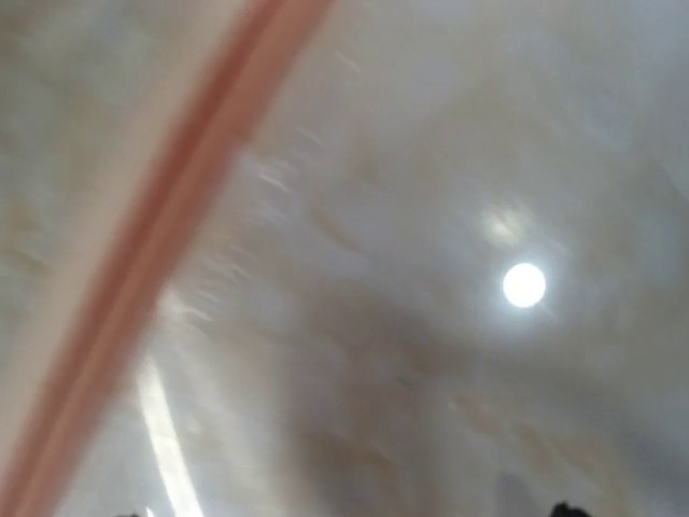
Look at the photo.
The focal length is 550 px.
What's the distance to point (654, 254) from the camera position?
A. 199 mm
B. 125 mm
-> B
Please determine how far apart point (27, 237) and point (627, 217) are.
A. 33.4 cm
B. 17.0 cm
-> B
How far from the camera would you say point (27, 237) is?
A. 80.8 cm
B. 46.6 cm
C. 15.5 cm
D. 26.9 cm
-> C
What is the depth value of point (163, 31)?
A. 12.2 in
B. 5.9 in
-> B
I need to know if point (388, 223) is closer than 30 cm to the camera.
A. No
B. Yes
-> B
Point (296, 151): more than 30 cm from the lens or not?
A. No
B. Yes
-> A
